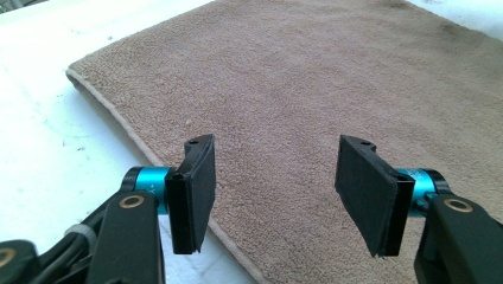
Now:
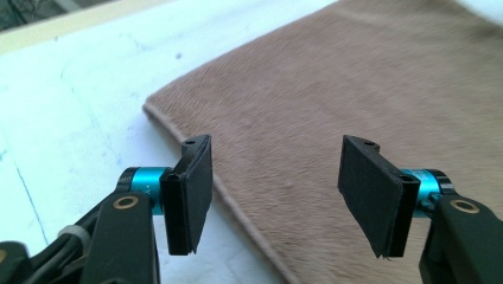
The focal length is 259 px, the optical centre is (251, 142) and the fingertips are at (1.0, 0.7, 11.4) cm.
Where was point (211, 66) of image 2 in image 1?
[132, 39]
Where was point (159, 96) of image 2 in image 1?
[83, 64]
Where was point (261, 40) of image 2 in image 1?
[180, 17]
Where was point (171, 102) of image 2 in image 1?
[94, 70]
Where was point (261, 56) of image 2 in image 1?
[178, 28]
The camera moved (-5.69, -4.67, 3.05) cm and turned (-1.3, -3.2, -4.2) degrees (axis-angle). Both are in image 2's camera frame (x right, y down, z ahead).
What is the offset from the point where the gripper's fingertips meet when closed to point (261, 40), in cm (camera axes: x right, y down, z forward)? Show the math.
Match in image 1: (180, 17)
Lens distortion: small
With the camera's turn undone = (180, 17) rotated by (1.3, 3.2, 4.2) degrees = (204, 7)
Disparity in x = 204 − 261 = -57 px
Pixels from centre = 204 − 251 = -47 px
Depth = (focal length × move right − pixels from centre × move ahead) ÷ disparity = (259 × (-5.69) − (-47) × 3.05) ÷ (-57) = (-1473.71 − (-143.35)) ÷ (-57) = -1330.36 ÷ (-57) = 23.3 cm
Right of the camera = (x − centre x) × depth ÷ focal length = (261 − 251) × 23.3 ÷ 259 = 0.9 cm
Down from the camera = (y − centre y) × depth ÷ focal length = (40 − 142) × 23.3 ÷ 259 = -9.2 cm
Offset = (right, down, depth) − fingertips = (0.9, -9.2, 23.3) − (1.0, 0.7, 11.4) = (-0.1, -9.9, 11.9) cm
If I closed now, would that point be between the fingertips? no
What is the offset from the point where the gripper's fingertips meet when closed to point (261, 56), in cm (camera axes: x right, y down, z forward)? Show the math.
Match in image 1: (178, 28)
Lens distortion: small
With the camera's turn undone = (178, 28) rotated by (1.3, 3.2, 4.2) degrees = (201, 18)
Disparity in x = 201 − 261 = -60 px
Pixels from centre = 201 − 251 = -50 px
Depth = (focal length × move right − pixels from centre × move ahead) ÷ disparity = (259 × (-5.69) − (-50) × 3.05) ÷ (-60) = (-1473.71 − (-152.5)) ÷ (-60) = -1321.21 ÷ (-60) = 22.0 cm
Right of the camera = (x − centre x) × depth ÷ focal length = (261 − 251) × 22.0 ÷ 259 = 0.8 cm
Down from the camera = (y − centre y) × depth ÷ focal length = (56 − 142) × 22.0 ÷ 259 = -7.3 cm
Offset = (right, down, depth) − fingertips = (0.8, -7.3, 22.0) − (1.0, 0.7, 11.4) = (-0.2, -8.0, 10.6) cm
If I closed now, would that point be between the fingertips? no
